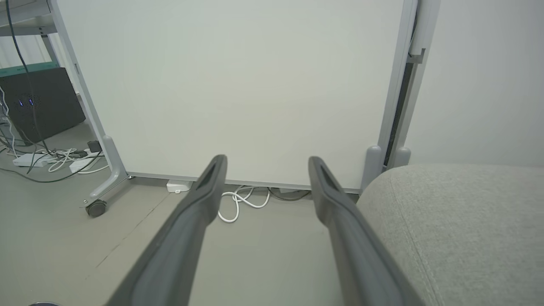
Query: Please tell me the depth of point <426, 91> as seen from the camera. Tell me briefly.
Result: Maybe 515 mm.
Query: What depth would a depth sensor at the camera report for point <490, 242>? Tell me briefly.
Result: 181 mm from the camera.
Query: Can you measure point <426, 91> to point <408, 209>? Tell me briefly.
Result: Roughly 414 mm.
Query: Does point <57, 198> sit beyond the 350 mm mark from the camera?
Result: yes
